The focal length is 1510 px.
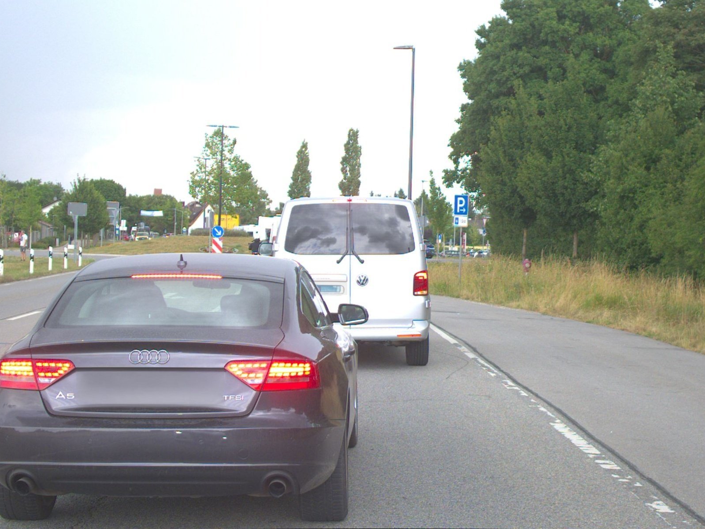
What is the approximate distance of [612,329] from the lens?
2779 cm

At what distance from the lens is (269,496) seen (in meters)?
7.01

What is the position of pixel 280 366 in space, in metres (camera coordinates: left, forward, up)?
(0.33, 7.05, -0.47)

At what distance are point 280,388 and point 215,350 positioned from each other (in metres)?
0.35

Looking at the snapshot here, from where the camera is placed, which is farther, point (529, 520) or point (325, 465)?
point (529, 520)

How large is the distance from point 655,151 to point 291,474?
121 ft

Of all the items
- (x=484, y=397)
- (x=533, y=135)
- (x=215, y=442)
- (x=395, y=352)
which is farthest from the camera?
(x=533, y=135)

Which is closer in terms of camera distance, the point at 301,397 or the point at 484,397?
the point at 301,397

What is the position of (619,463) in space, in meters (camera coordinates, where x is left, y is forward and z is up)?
(-1.81, 10.21, -1.34)

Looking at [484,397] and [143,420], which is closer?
[143,420]

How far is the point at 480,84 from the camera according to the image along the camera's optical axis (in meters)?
78.0

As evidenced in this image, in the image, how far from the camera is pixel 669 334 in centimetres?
2652

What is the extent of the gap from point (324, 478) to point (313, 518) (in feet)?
2.75

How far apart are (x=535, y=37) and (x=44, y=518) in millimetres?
64971

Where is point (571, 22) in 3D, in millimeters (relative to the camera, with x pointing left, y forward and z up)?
(-10052, 69206, 11029)

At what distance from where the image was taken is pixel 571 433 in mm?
11729

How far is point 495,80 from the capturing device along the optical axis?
2789 inches

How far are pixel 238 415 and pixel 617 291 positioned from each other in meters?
28.8

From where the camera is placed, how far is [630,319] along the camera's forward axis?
30075 mm

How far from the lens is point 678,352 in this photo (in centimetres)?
2200

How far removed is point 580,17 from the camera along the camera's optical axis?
70.8 meters

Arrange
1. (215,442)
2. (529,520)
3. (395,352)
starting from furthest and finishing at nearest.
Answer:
(395,352)
(529,520)
(215,442)

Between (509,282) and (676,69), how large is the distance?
9.22m
